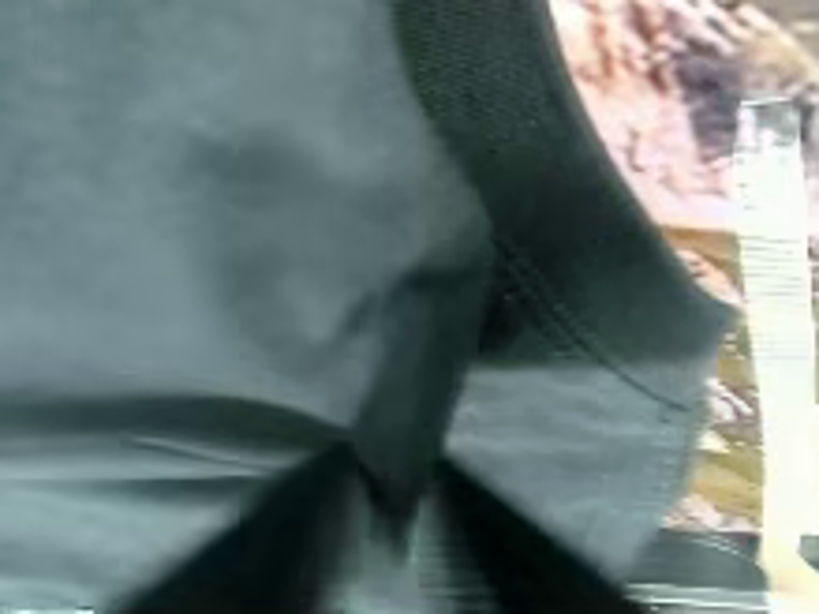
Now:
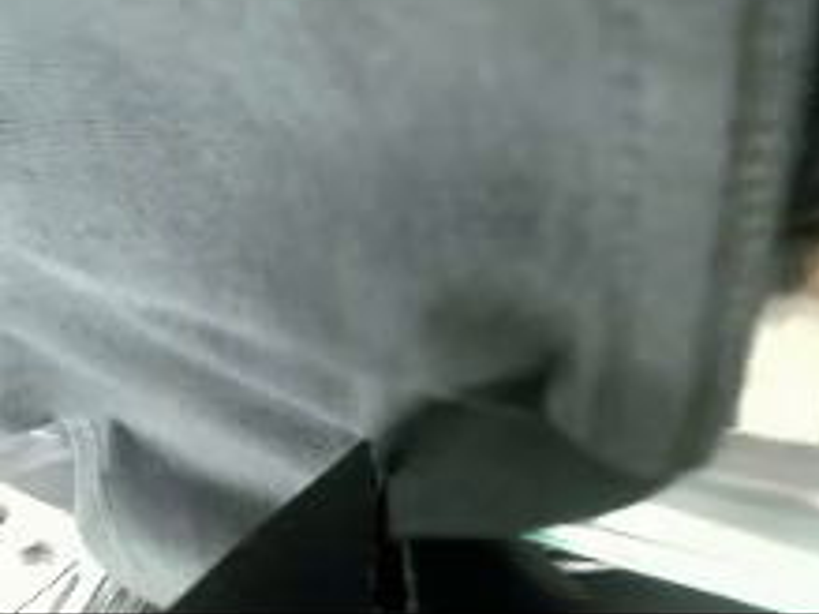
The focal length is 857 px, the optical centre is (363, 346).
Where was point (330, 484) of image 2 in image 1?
on the gripper
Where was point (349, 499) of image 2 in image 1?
on the gripper
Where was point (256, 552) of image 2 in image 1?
on the gripper
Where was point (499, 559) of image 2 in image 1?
on the gripper
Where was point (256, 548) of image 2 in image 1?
on the gripper
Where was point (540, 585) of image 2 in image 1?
on the gripper
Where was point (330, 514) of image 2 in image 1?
on the gripper
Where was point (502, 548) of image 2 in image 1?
on the gripper
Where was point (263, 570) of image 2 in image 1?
on the gripper
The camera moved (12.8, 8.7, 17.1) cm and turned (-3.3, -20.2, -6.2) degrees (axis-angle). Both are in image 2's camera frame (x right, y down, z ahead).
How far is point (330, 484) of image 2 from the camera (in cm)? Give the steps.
Same point in image 1: it moves with the camera, so can't triangulate
Estimated depth ≈ 13.8 cm
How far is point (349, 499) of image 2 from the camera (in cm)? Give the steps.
Same point in image 1: it moves with the camera, so can't triangulate
Estimated depth ≈ 13.2 cm
